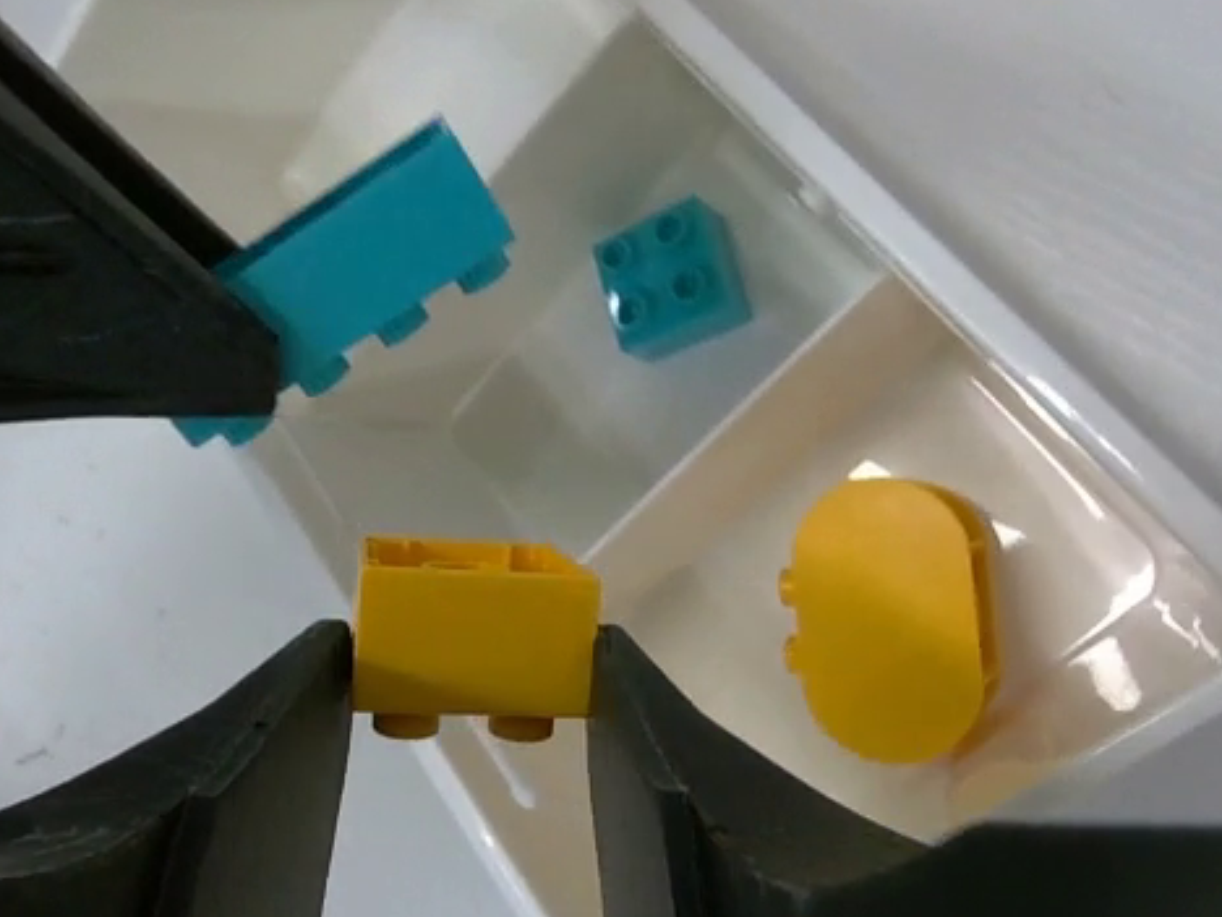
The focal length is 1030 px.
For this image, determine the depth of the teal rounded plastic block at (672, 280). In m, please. 0.261 m
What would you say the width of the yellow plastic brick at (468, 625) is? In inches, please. 1.2 in
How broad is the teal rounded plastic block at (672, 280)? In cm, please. 3.5 cm
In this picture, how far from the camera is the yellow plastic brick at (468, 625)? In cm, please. 13.3 cm
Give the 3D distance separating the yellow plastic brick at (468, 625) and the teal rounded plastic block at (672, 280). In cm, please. 15.5 cm
